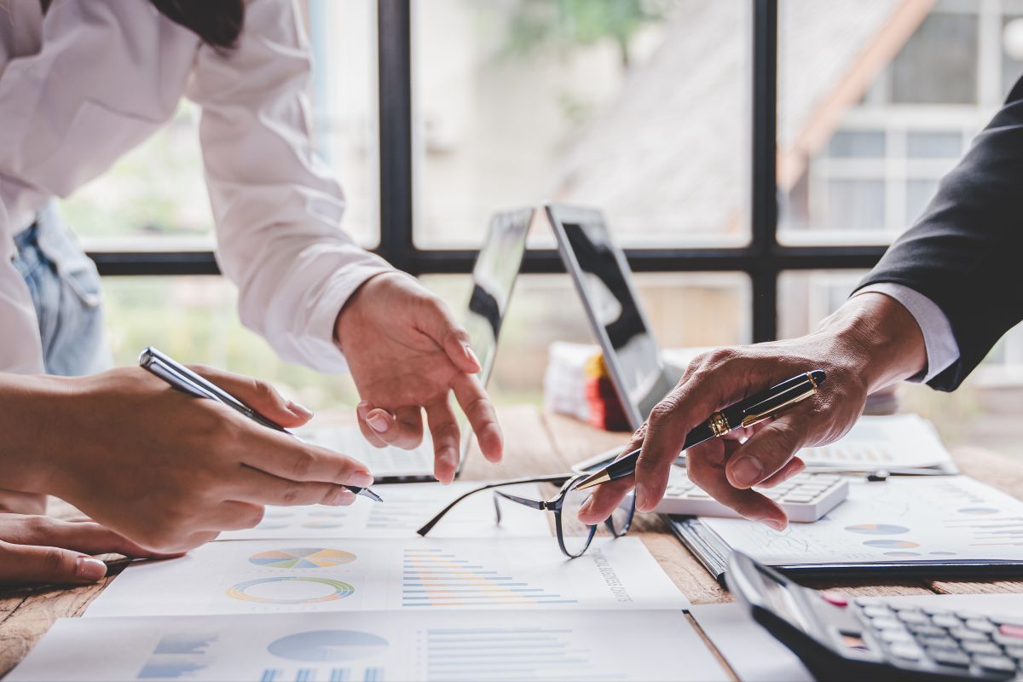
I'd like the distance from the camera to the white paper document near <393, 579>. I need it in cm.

64.4 cm

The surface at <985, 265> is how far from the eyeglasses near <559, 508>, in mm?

291 mm

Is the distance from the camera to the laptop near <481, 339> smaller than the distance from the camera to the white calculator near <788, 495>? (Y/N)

N

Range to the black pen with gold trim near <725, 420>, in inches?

25.0 in

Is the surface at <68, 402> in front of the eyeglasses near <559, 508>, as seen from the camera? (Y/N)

Y

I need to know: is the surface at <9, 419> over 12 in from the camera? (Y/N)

Y

